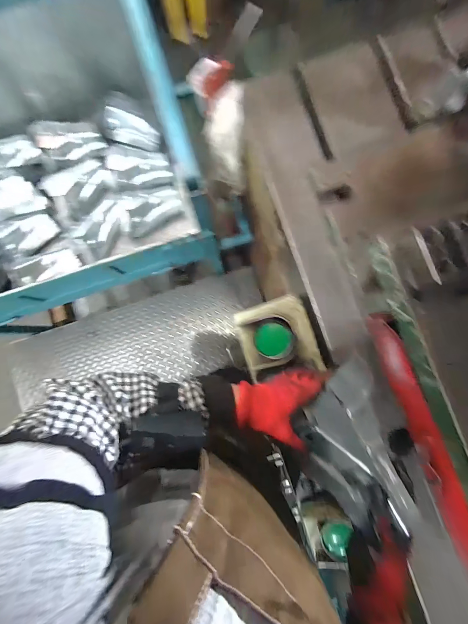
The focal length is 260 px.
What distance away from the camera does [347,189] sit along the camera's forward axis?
484 millimetres

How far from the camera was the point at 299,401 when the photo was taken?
1.072 feet

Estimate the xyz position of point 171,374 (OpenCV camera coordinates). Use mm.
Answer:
(-295, 293, 1241)

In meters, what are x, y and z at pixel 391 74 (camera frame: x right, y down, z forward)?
(0.300, -0.453, 0.504)

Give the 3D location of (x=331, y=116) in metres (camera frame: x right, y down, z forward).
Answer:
(0.219, -0.441, 0.596)

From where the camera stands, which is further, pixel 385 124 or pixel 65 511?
pixel 385 124

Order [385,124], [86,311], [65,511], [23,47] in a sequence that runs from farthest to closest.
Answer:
[86,311] > [23,47] > [385,124] > [65,511]

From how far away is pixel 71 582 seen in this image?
115 millimetres

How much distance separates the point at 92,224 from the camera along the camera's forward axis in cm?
88.8

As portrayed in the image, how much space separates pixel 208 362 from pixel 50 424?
1.034 m

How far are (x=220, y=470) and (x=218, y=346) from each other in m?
1.002

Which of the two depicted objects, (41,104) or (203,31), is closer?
(203,31)

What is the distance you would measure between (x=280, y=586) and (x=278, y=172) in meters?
0.571

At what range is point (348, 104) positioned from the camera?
56.6cm

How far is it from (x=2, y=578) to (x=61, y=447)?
0.062 meters

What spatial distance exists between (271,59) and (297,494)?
2421 millimetres

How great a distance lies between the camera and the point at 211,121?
1.909ft

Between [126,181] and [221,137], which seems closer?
[221,137]

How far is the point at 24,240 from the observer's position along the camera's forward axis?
904 millimetres

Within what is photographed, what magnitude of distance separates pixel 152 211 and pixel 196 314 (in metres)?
0.519

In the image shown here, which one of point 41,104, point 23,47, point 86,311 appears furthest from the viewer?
point 86,311

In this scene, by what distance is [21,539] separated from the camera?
0.112 meters

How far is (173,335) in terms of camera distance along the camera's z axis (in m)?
1.242
